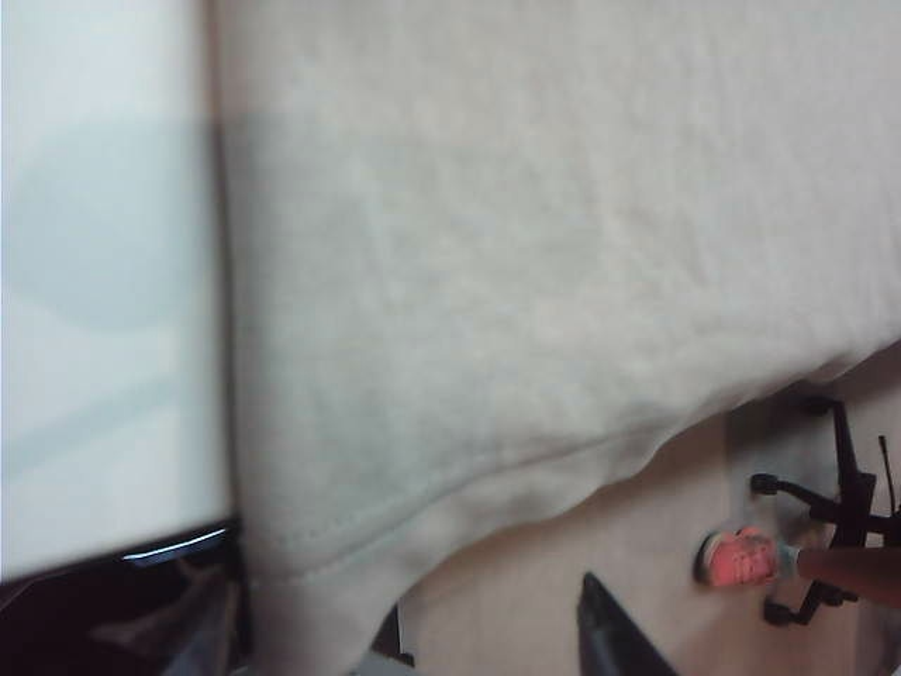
the T-shirt at (317, 593) horizontal side vs hand = Left.
